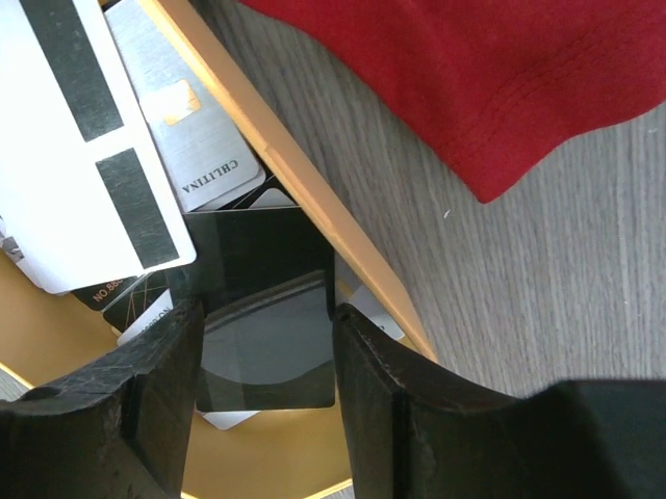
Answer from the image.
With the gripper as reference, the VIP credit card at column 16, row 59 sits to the left.
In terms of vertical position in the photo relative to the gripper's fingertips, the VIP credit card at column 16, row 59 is further up.
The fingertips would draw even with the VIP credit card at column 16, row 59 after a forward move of 2.7 centimeters.
